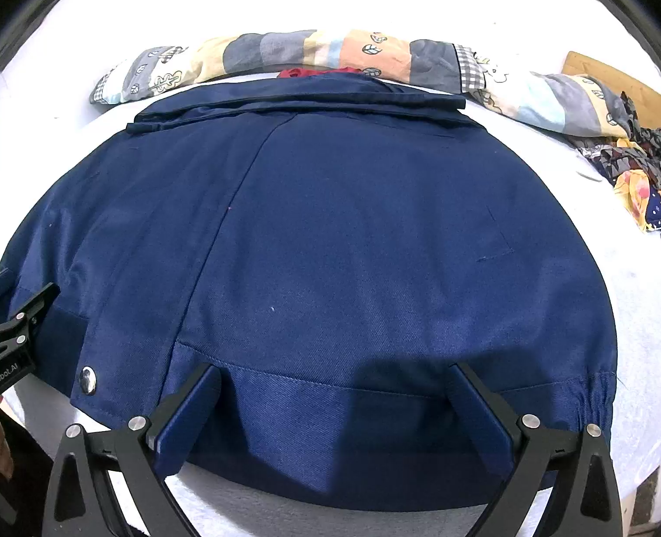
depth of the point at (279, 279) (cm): 13
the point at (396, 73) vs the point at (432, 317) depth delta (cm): 37
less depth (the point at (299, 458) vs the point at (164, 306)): point at (299, 458)
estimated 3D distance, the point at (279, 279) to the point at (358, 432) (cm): 8
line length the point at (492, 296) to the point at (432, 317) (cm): 4
